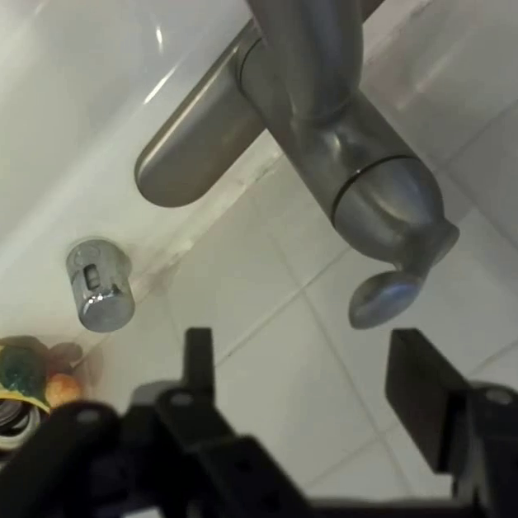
If the robot picked up the tap, it would carry it to the chrome cap near (102, 286) by moving it to the left in the frame.
Pushing the tap to the chrome cap near (102, 286) moves it, in depth from the camera, farther
Along the image's vertical axis, the chrome cap near (102, 286) is displaced from the tap in this direction: down.
